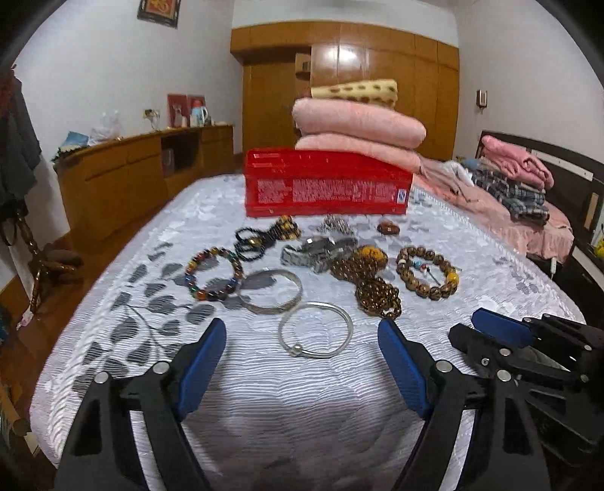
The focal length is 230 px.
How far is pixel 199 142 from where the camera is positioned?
1.940 meters

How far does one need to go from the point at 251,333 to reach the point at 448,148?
12.740 ft

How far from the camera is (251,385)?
105 mm

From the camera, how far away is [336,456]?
7.3 cm

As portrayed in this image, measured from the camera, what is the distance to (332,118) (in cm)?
91.6

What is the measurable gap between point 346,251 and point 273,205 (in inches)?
5.02

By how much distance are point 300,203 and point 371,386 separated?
0.235m

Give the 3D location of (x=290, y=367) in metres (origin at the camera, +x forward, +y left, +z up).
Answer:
(0.117, 0.006, -0.060)

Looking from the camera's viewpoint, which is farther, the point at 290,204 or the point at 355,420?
the point at 290,204

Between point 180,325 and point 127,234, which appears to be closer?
point 180,325

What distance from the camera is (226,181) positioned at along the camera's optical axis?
455 mm

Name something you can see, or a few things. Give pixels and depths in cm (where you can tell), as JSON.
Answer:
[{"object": "brown bead necklace", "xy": [371, 283]}, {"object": "open red tin box", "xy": [326, 186], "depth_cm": 28.7}, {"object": "thin silver bangle", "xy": [314, 331]}, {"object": "wardrobe", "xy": [396, 76], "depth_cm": 237.1}, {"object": "watch", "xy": [320, 250], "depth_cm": 19.7}, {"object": "wide silver bangle", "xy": [269, 291]}]

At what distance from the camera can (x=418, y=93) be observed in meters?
2.441

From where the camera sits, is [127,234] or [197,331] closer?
[197,331]

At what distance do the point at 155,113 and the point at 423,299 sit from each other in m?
2.629

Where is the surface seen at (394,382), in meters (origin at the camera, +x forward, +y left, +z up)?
(0.108, -0.051, -0.069)

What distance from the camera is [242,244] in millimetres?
220

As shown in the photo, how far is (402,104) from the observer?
2595mm
